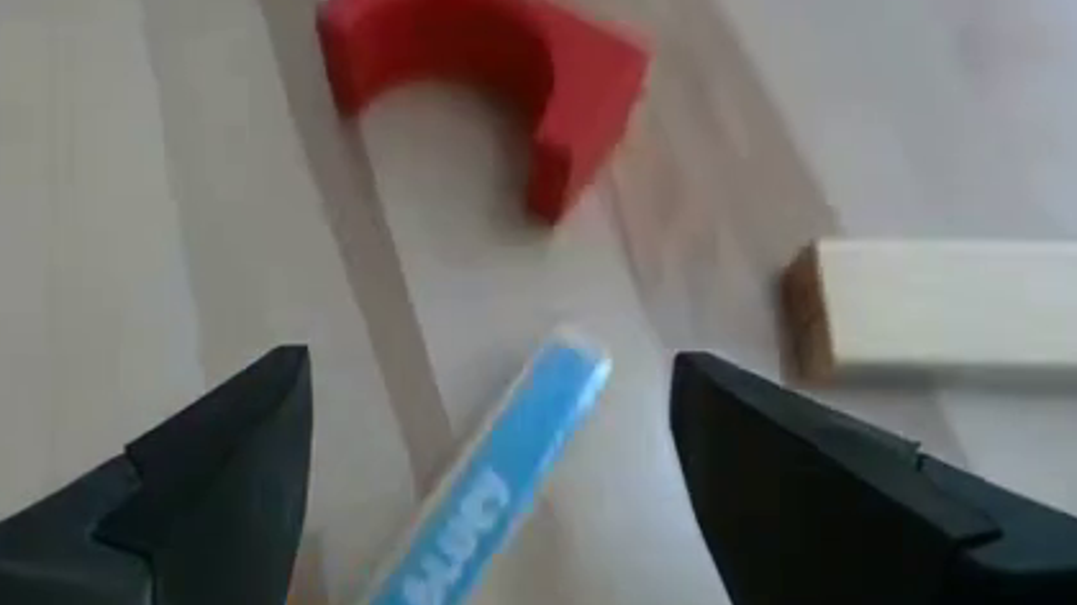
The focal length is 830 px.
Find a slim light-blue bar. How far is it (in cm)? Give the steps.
Pixel: (467, 506)
Edge pixels: (426, 505), (493, 553)
Span in pixels = √((493 − 426)² + (553 − 505)²) = 82 px
Actual span ≈ 1.2 cm
Depth = focal length × actual span ÷ span in pixels = 830 × 1.2 ÷ 82 = 12.1 cm
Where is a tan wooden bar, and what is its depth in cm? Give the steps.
Pixel: (1006, 311)
Edge pixels: (1004, 389), (1006, 243)
Span in pixels = √((1006 − 1004)² + (389 − 243)²) = 146 px
Actual span ≈ 2.6 cm
Depth = focal length × actual span ÷ span in pixels = 830 × 2.6 ÷ 146 = 14.8 cm
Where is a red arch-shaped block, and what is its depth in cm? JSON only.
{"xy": [493, 52], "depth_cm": 17.1}
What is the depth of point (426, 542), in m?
0.122
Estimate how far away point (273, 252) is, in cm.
16.8
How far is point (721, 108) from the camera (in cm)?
17.6
